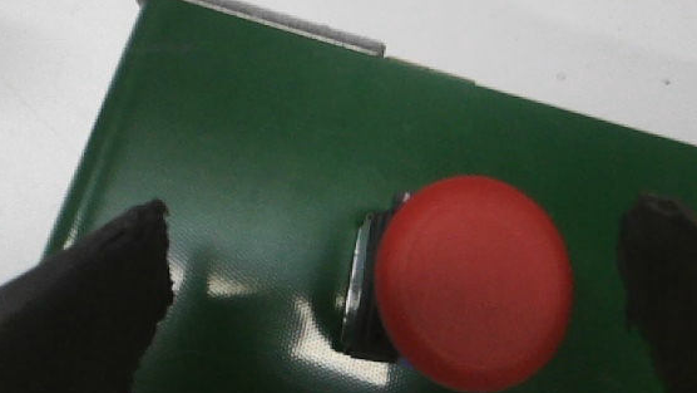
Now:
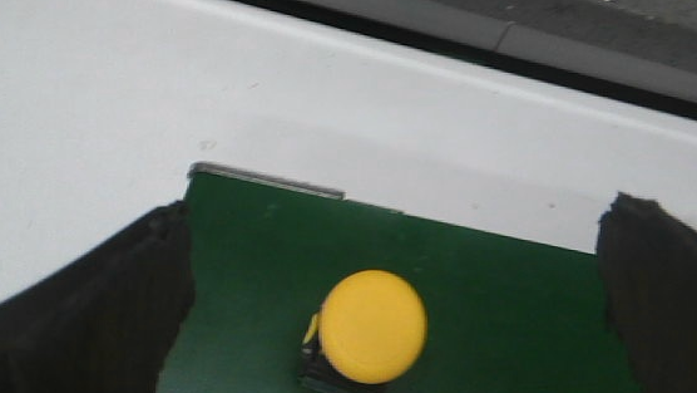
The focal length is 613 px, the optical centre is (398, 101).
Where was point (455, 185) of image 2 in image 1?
[535, 43]
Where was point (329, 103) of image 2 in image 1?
out of view
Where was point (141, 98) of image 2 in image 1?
out of view
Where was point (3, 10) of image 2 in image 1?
out of view
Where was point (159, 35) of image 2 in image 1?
out of view
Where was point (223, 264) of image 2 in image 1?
[193, 145]
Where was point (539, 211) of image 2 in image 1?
[649, 86]
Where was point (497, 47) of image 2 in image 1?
out of view
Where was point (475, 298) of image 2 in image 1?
[583, 216]
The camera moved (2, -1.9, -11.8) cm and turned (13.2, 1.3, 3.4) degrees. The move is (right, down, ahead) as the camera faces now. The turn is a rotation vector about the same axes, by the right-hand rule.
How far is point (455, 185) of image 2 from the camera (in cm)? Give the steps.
Match in image 1: (535, 43)
Lens distortion: small
With the camera's turn undone = (535, 43) rotated by (-13.2, -1.3, -3.4) degrees = (521, 177)
Shift in x = 521 − 455 = 66 px
Pixels from centre = 521 − 398 = 123 px
Depth = (focal length × move right − pixels from centre × move ahead) / shift = (613 × 2 − 123 × (-11.8)) / 66 = (1226 − (-1451.4)) / 66 = 2677.4 / 66 = 40.6 cm
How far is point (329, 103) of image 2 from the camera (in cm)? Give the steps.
Match in image 1: out of view, so can't triangulate
Depth by eye ≈ 42.0 cm
